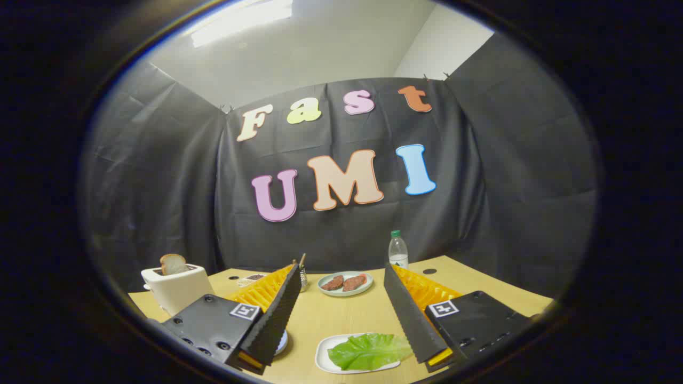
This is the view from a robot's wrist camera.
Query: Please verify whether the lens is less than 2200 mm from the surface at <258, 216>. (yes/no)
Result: yes
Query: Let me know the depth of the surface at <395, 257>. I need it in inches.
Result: 20.1 in
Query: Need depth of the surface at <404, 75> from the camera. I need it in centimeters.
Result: 123.7 cm
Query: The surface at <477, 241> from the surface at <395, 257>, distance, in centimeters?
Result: 61.2 cm
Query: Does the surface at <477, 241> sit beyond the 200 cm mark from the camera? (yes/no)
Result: no
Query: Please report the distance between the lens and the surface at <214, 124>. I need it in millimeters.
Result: 935 mm
